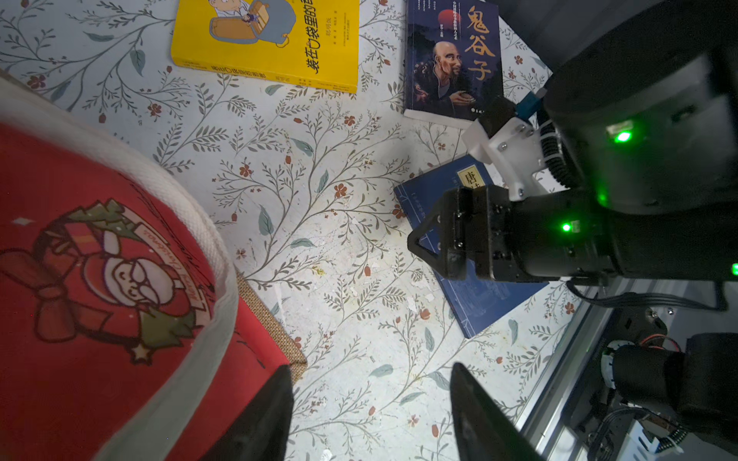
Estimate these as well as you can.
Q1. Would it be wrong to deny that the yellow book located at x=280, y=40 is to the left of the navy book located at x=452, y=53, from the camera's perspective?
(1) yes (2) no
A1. 1

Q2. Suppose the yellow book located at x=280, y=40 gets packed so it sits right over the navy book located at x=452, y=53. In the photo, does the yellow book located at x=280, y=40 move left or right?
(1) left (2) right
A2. 2

